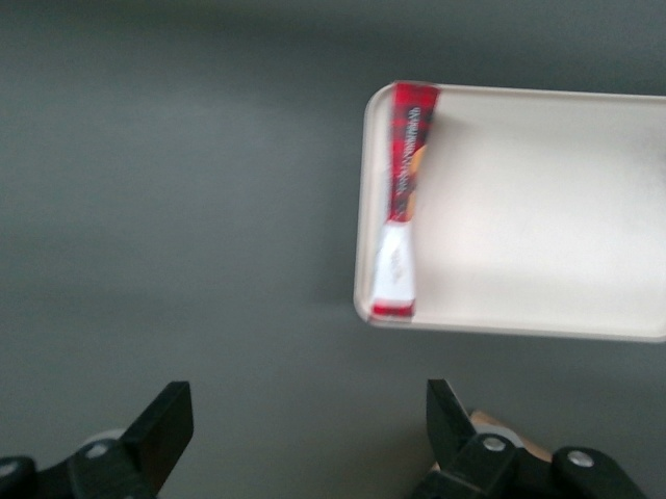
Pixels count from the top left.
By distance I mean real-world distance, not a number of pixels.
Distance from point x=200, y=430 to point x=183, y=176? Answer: 12.6 inches
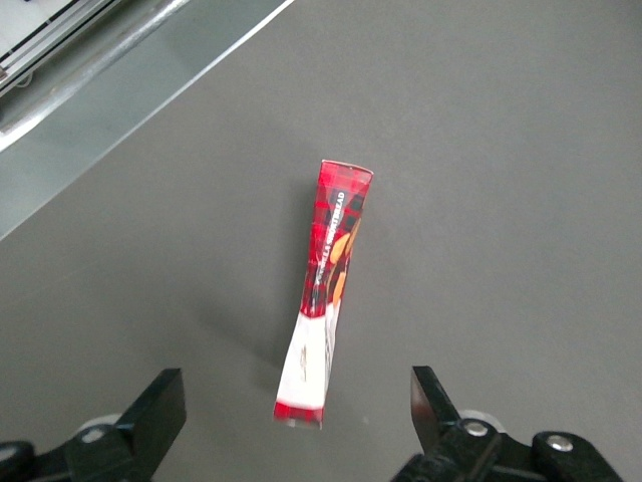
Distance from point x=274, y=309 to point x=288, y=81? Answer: 9.3 inches
